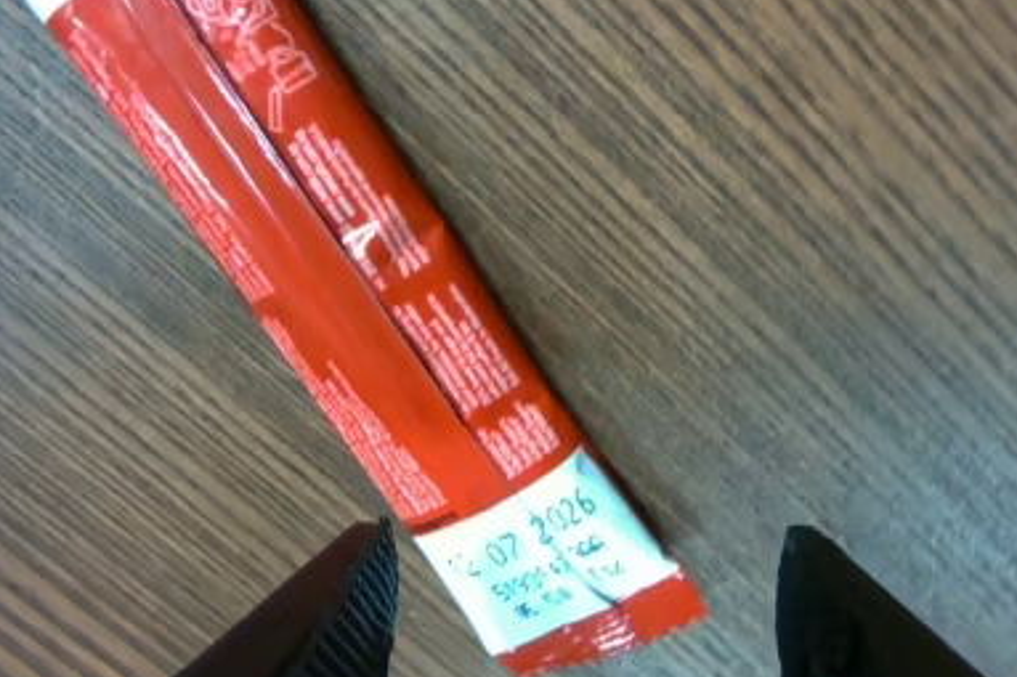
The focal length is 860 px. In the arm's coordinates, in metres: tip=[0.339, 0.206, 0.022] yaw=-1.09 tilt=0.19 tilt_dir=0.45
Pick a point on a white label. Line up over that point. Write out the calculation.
White label: pixel (553, 556)
Going straight down, the gripper lands at: (582, 455)
Offset right in the image ≈ -0.005 m
Offset up in the image ≈ -0.016 m
Image right, in the arm's axes = (cos(yaw), sin(yaw)) = (cos(-1.09), sin(-1.09)) = (0.462, -0.887)
Image up, in the arm's axes = (-sin(yaw), cos(yaw)) = (0.887, 0.462)
Move = offset right · image right + offset up · image up = -0.005 · (0.462, -0.887) + (-0.016) · (0.887, 0.462) = (-0.017, -0.003) m
Target = tip + move = (0.339, 0.206) + (-0.017, -0.003) = (0.322, 0.203) m
Length of the move = √((-0.017)² + (-0.003)²) = 0.017 m
Lined up already (within 0.02 m)? 0.017 < 0.02, so yes
